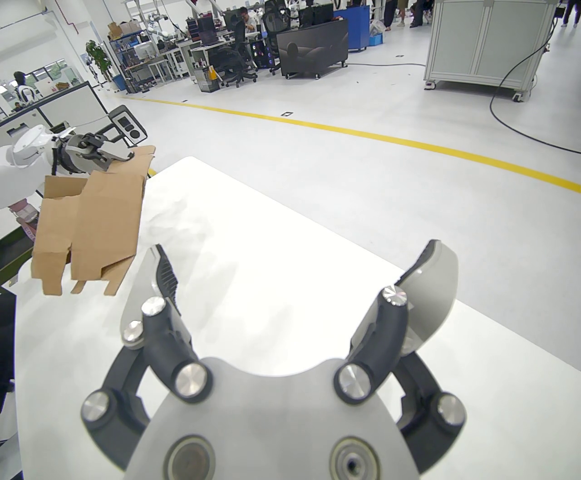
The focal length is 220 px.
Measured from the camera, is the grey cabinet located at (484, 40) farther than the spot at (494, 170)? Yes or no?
Yes
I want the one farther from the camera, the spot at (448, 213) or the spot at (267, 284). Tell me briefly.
The spot at (448, 213), by depth.
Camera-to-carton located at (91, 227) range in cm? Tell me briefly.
Estimated at 28.2 cm.
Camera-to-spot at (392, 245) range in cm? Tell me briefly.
The depth is 107.8 cm.
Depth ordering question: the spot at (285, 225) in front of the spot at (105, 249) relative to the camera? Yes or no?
No
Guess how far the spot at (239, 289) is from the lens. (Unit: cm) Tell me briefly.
Roughly 36.0 cm from the viewpoint.
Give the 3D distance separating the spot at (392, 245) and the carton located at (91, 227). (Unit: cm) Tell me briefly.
Approximately 113.0 cm.
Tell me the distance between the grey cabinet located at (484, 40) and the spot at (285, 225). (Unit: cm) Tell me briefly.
295.6 cm or so.
